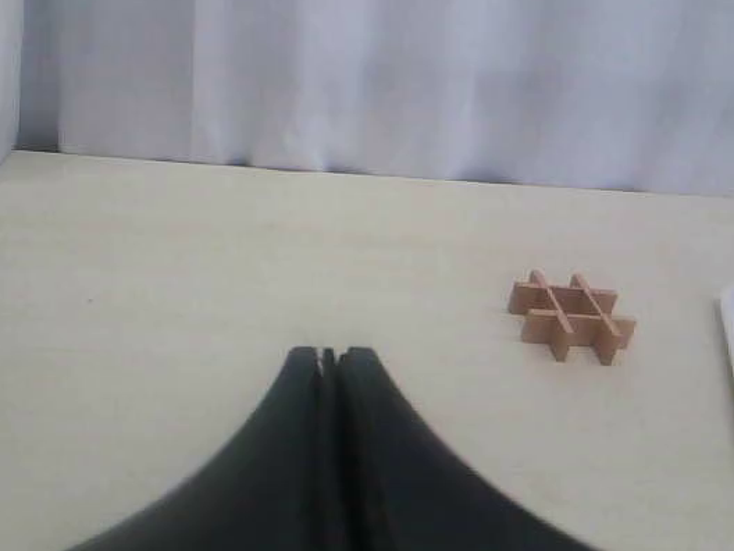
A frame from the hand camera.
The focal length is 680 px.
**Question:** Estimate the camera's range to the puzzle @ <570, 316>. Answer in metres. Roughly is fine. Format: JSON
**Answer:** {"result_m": 0.48}

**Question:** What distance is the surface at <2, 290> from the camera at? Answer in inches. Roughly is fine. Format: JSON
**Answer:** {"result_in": 18}

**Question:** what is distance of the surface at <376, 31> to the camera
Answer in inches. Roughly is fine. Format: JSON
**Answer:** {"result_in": 23}

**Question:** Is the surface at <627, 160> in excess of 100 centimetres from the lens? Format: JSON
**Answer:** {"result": false}

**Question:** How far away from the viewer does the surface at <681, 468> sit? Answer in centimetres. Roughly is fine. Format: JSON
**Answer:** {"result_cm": 40}

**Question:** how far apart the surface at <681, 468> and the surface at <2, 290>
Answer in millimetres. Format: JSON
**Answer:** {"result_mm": 444}

